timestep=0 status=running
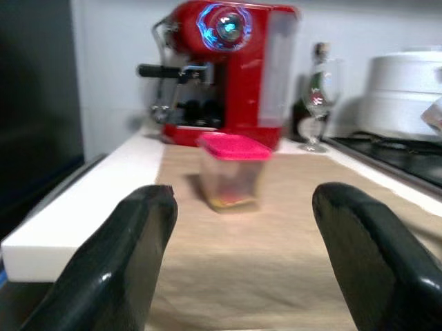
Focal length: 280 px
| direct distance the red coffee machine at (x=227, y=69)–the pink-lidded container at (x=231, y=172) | 317 millimeters |
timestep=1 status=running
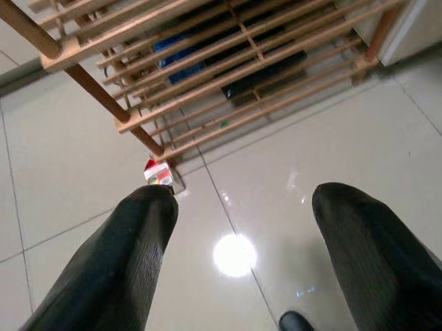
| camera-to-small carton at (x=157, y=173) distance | 739 millimeters |
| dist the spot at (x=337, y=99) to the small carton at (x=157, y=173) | 531 millimeters |
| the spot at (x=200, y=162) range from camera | 795 millimeters |
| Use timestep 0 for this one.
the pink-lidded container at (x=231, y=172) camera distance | 272 millimeters |
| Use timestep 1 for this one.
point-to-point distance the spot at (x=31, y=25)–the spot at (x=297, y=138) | 617 millimeters |
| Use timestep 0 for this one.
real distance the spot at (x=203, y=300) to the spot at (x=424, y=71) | 585 millimeters |
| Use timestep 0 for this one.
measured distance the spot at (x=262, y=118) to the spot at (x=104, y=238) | 505 millimeters |
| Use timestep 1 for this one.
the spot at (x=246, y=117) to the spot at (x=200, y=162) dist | 181 millimeters |
